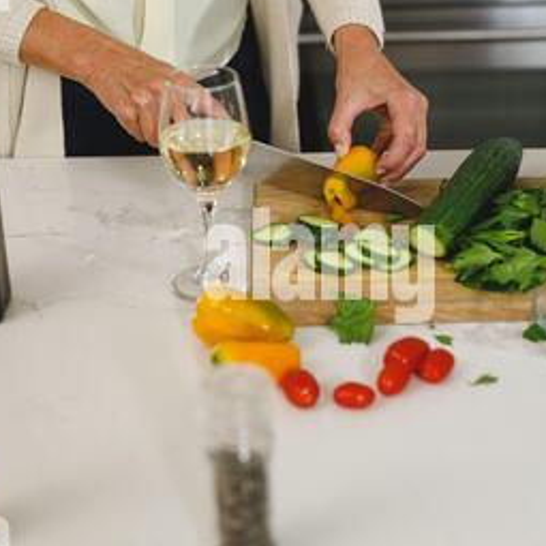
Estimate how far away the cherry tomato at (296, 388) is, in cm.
104.1
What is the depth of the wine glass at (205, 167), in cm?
117.2
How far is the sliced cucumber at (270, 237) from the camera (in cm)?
130.7
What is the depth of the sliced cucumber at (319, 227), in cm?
133.0
